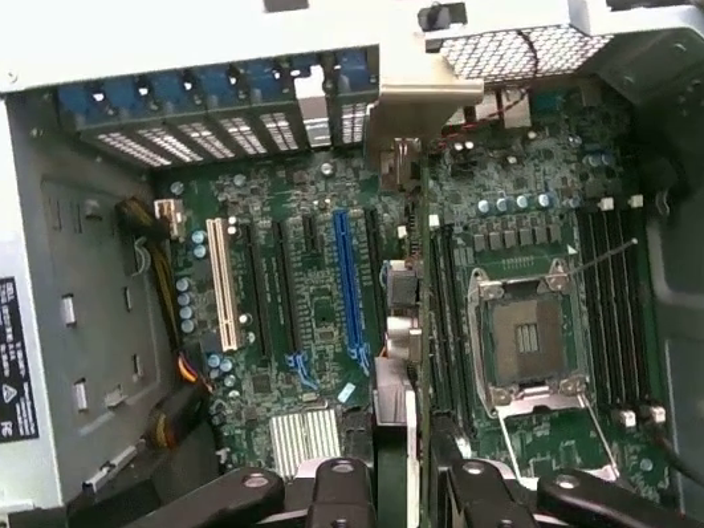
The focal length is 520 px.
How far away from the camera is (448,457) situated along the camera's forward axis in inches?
4.65

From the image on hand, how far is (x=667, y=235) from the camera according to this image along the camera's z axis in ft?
1.099

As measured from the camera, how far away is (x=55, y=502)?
207 millimetres

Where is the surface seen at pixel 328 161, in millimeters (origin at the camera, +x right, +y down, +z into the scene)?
(-16, -69, 352)

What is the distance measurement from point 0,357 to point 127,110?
118mm

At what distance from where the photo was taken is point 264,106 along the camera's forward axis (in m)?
0.247

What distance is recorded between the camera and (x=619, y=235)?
350 millimetres

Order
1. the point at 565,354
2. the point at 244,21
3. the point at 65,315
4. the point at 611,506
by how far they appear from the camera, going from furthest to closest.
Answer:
the point at 565,354, the point at 65,315, the point at 244,21, the point at 611,506

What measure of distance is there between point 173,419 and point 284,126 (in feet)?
0.559

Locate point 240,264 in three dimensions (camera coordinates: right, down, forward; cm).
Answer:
(-7.4, 0.1, 35.0)

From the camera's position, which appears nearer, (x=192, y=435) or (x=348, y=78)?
(x=348, y=78)

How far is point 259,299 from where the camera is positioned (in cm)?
34.8

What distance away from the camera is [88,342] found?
0.246 meters

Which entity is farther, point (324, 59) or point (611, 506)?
point (324, 59)

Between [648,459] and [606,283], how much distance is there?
12.8 centimetres

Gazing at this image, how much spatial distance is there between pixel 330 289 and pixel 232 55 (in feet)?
0.594

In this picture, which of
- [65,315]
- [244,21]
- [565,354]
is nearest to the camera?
[244,21]

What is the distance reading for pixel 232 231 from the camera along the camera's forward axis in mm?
340

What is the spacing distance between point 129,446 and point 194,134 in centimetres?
16.6

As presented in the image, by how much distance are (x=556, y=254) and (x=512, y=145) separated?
8.0 centimetres

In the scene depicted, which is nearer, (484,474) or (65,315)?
(484,474)

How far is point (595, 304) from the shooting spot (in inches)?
13.75

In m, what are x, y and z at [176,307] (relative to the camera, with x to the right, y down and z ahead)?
(-0.116, 0.029, 0.348)
